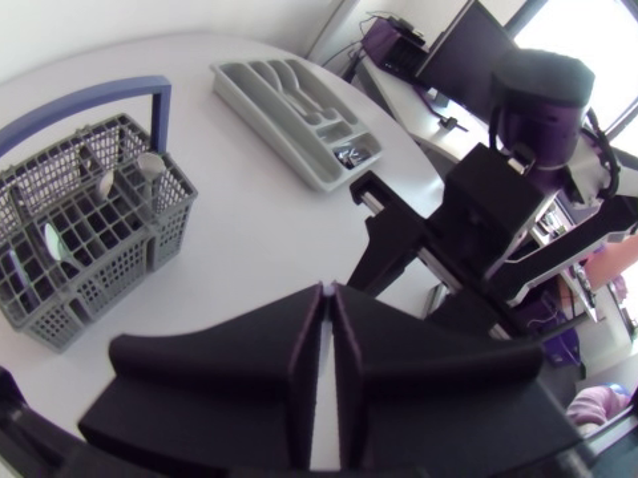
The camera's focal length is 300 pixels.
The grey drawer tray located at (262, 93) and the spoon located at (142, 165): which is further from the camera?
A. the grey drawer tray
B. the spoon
A
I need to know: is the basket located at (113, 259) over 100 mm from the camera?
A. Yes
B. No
A
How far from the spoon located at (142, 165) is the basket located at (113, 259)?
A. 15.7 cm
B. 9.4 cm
B
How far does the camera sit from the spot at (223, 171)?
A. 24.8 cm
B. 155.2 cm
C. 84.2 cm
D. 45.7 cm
D
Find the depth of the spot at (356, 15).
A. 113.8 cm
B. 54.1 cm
A
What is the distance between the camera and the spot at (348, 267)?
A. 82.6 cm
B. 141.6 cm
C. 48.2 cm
C
